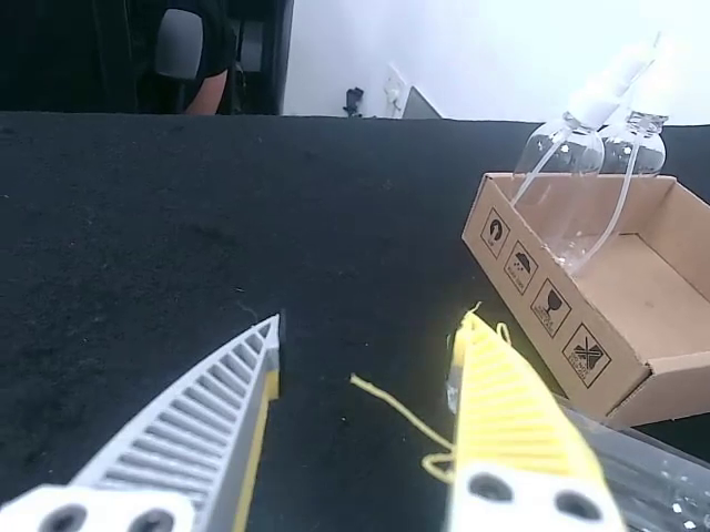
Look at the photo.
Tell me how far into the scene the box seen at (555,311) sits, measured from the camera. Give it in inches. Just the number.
10.4
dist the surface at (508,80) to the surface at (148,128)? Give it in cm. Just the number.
86.2
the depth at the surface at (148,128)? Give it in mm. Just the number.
431
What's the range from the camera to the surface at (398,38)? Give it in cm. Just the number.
143.9
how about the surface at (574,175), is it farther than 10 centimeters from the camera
yep
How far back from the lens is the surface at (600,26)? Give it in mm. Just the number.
849
